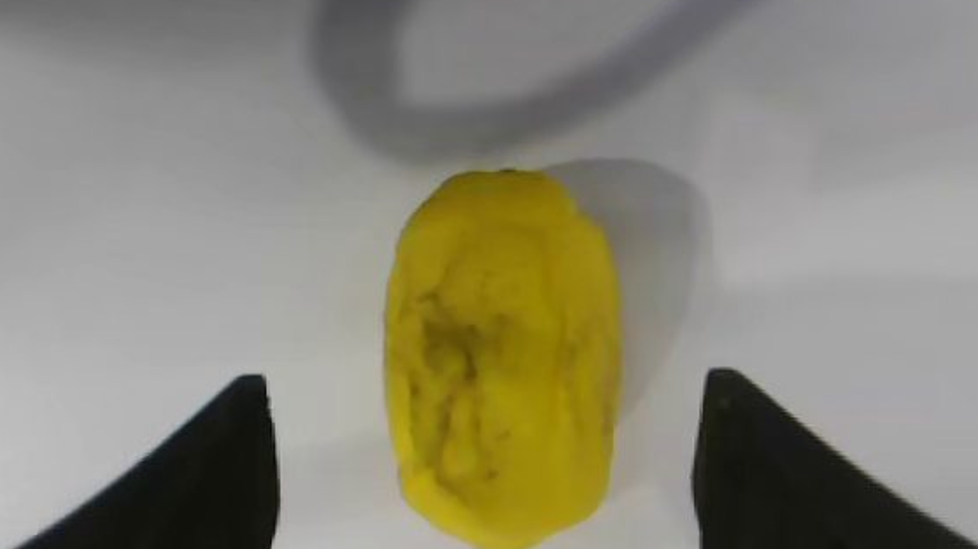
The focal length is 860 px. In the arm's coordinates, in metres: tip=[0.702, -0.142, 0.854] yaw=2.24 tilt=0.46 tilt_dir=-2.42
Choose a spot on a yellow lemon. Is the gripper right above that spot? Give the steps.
Yellow lemon: at (503, 321)
Spot straight below the gripper: (482, 406)
Offset right in the picture ≈ 0.004 m
Offset up in the picture ≈ 0.013 m
Picture right, in the arm's axes = (cos(yaw), sin(yaw)) = (cos(2.24), sin(2.24)) = (-0.620, 0.784)
Picture up, in the arm's axes = (-sin(yaw), cos(yaw)) = (-0.784, -0.620)
Move = offset right × picture right + offset up × picture up = 0.004 × (-0.620, 0.784) + 0.013 × (-0.784, -0.620) = (-0.013, -0.005) m
Goal = tip + move = (0.702, -0.142) + (-0.013, -0.005) = (0.689, -0.147) m
Distance to move = √((-0.013)² + (-0.005)²) = 0.014 m
Lined up (within 0.02 m)? 0.014 < 0.02, so yes
